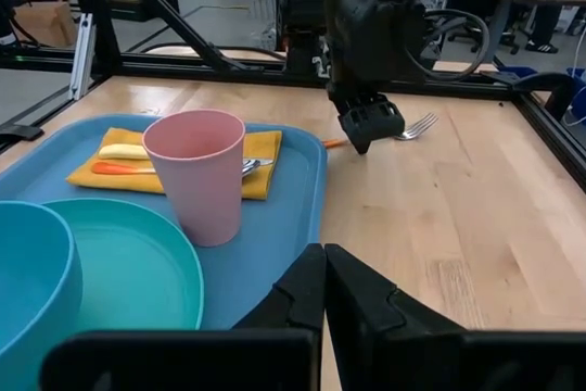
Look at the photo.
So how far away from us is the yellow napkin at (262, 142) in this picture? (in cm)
44.7 cm

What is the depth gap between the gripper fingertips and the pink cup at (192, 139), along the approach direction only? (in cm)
21.2 cm

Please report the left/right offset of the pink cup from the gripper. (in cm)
Left 9.4 cm

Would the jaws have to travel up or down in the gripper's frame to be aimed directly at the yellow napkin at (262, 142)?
Down

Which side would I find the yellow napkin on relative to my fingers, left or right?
Left

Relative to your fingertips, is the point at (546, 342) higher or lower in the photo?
Lower

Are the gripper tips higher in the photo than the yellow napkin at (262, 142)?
No

